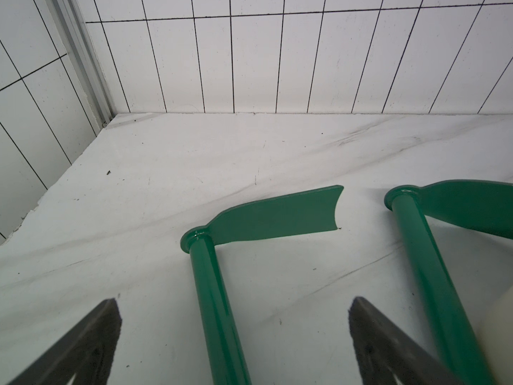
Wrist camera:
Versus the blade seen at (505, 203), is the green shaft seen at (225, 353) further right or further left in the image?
left

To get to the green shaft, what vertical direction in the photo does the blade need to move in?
down

